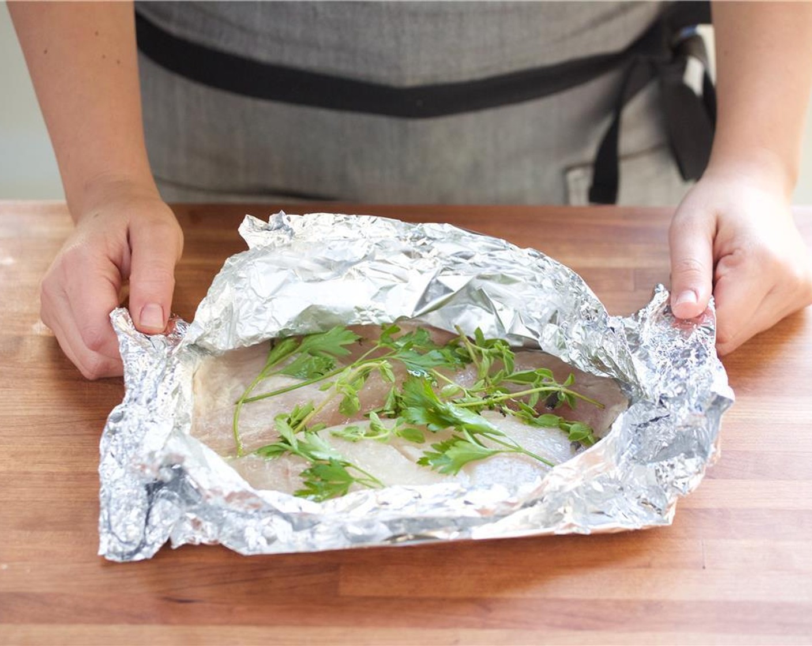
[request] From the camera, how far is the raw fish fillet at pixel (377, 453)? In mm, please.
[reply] It's about 654 mm away.
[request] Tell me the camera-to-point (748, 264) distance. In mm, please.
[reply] It's roughly 731 mm from the lens.
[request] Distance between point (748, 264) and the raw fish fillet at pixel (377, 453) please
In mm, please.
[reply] Estimated: 234 mm.
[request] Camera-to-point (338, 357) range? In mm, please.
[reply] 724 mm or so.
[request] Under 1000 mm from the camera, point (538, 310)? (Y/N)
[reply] Y
